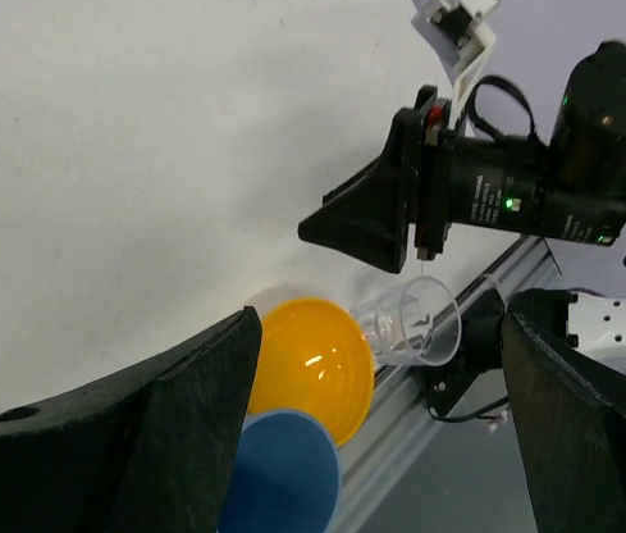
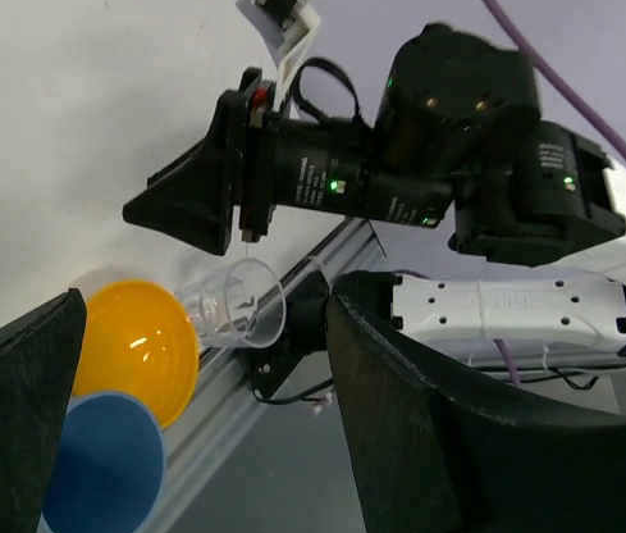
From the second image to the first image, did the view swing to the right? no
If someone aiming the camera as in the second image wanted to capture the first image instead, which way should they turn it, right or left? left
